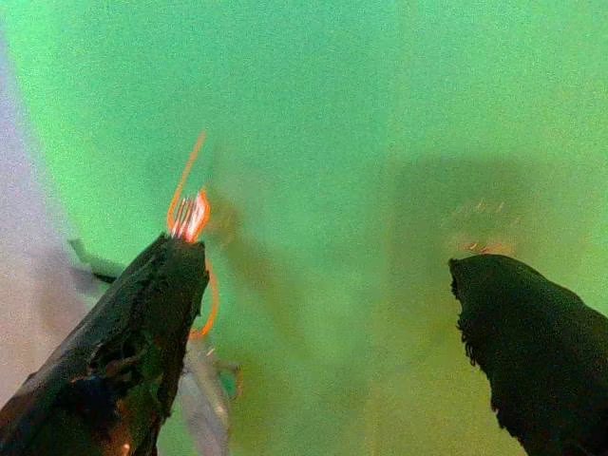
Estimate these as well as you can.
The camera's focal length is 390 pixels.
depth of pixel (91, 324): 2.6 in
depth of pixel (38, 269): 10.0 in
depth of pixel (375, 288): 5.4 in
depth of pixel (596, 173): 4.0 in
depth of pixel (144, 388): 2.6 in
depth of pixel (520, 71): 3.9 in
pixel (364, 121) depth from viewpoint: 4.7 in
